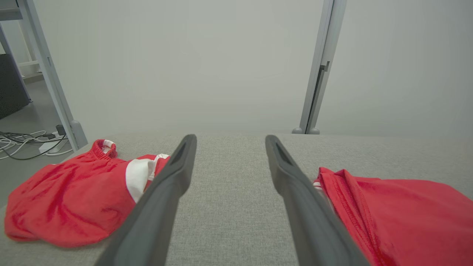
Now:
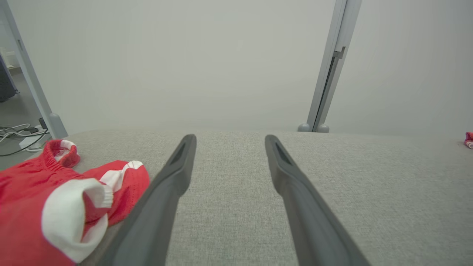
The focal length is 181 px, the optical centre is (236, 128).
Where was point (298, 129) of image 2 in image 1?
[292, 132]
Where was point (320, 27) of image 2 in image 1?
[307, 45]
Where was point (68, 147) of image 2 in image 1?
[109, 145]
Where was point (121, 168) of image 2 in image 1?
[153, 158]
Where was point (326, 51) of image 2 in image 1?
[313, 63]
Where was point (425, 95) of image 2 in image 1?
[404, 100]
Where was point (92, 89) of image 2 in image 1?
[111, 99]
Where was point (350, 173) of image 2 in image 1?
[322, 161]
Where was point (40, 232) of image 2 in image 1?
[124, 185]
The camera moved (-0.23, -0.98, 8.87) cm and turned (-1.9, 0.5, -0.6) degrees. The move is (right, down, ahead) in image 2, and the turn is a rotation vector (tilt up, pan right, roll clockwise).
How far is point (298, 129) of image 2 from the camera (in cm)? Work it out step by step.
Same point in image 1: (292, 132)
Lens distortion: small
Corrected for the turn = (292, 132) rotated by (1.9, -0.5, 0.6) degrees = (290, 127)
Shift in x = 290 - 298 = -8 px, too small to triangulate
Depth by eye ≈ 67.5 cm
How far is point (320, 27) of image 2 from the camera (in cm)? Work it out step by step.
Same point in image 1: (307, 45)
Lens distortion: small
Corrected for the turn = (307, 45) rotated by (1.9, -0.5, 0.6) degrees = (307, 39)
Shift in x = 307 - 320 = -13 px
Pixels from centre = 307 - 236 = 71 px
Depth = (focal length · move right - pixels from centre · move ahead) / shift = (181 · (-0.23) - 71 · 8.87) / (-13) = (-41.63 - 629.77) / (-13) = -671.4 / (-13) = 51.6 cm
